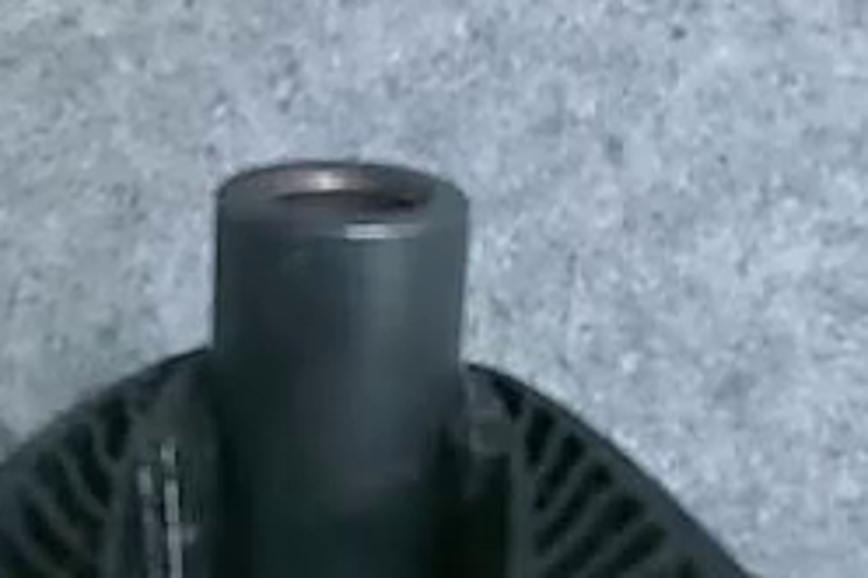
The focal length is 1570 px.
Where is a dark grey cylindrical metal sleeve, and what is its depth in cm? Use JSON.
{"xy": [334, 281], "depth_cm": 10.6}
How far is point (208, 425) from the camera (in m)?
0.11
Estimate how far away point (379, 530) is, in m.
0.11
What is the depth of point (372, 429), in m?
0.11
